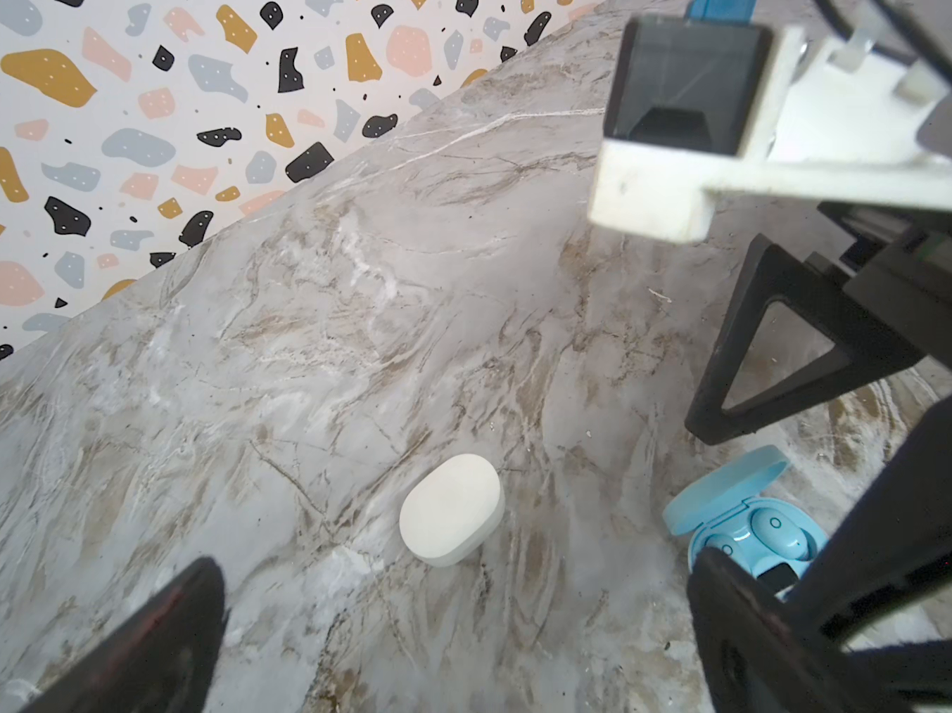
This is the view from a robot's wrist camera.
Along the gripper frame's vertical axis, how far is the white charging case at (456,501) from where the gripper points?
It's 0.110m down in the gripper's frame.

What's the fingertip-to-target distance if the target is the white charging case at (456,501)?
It's 0.161m.

